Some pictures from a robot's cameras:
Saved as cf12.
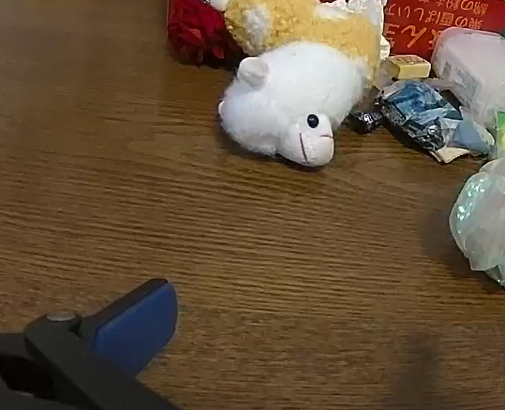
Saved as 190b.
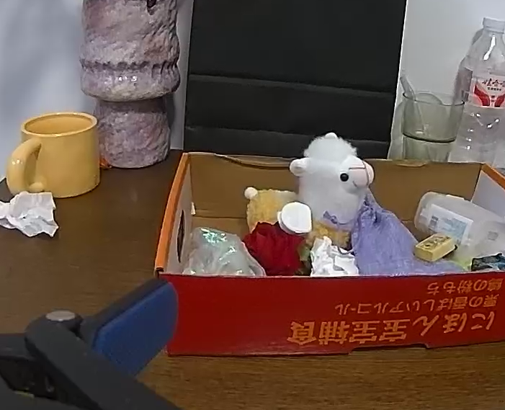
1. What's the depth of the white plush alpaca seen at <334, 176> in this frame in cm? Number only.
43.4
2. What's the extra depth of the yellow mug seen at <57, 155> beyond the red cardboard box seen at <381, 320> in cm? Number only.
21.6
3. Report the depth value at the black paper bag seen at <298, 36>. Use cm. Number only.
60.9
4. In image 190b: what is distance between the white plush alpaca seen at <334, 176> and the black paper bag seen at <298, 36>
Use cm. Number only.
24.7
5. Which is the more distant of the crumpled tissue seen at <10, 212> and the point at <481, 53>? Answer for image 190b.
point at <481, 53>
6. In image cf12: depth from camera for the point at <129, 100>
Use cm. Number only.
30.9
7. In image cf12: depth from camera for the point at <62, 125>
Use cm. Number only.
28.1
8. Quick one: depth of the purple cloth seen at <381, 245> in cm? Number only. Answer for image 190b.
42.3
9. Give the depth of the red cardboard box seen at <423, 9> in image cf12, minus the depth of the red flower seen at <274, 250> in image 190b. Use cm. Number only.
-7.2
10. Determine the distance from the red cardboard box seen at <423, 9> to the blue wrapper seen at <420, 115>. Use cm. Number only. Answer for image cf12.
11.5
